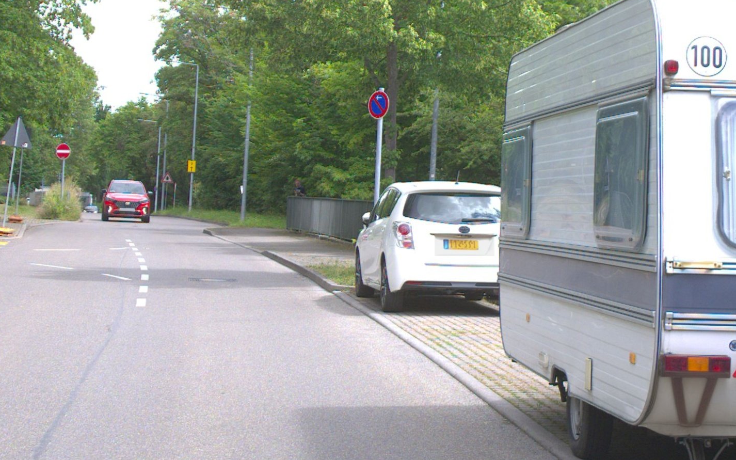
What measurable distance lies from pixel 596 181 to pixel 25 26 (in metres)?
44.1

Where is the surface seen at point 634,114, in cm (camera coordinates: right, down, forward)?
(131, -56, 872)

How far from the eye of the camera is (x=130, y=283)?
27356mm

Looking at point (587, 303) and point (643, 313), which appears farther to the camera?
point (587, 303)

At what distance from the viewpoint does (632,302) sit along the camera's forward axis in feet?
27.8

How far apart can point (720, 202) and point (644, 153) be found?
810mm

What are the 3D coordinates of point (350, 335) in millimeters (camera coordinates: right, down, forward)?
(-187, 1119, 18871)

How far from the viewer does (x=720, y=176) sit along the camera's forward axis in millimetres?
7896

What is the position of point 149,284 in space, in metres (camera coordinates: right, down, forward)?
(-3.38, 0.84, 27.32)

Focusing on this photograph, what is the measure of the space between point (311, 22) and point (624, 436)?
61.9ft

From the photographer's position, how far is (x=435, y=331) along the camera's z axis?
1918 centimetres

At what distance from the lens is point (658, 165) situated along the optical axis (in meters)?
8.49

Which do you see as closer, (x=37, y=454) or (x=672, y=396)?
(x=672, y=396)

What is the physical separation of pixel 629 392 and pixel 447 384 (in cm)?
576

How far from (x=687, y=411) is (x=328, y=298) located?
16.7 metres

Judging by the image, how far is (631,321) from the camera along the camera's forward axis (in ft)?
27.9

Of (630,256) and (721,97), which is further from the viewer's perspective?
(630,256)

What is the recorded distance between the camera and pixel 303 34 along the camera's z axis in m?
29.3

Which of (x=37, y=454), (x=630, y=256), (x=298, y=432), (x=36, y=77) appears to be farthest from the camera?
(x=36, y=77)

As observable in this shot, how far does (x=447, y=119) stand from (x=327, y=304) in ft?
43.5

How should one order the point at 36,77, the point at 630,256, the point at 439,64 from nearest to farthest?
the point at 630,256 → the point at 439,64 → the point at 36,77

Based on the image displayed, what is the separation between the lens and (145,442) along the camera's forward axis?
10.9 m

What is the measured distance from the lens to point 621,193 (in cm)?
906
